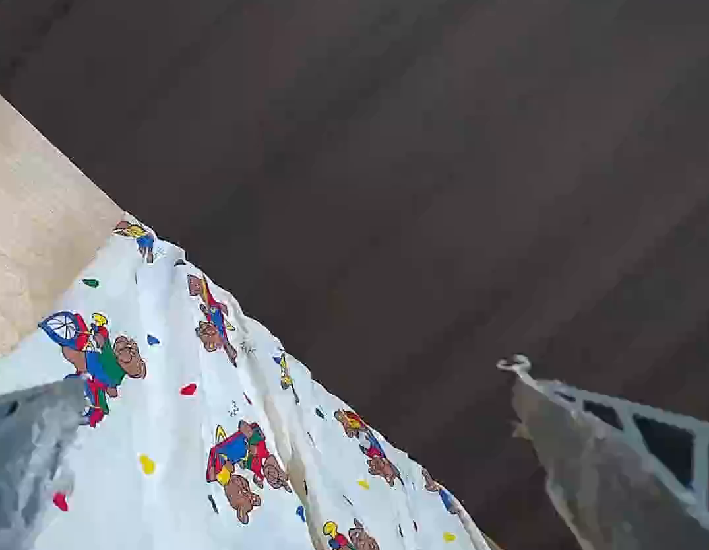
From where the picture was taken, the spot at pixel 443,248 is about 114.6 centimetres away.
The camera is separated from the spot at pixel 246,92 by 102.7 centimetres.
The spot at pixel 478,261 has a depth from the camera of 115.7 centimetres.
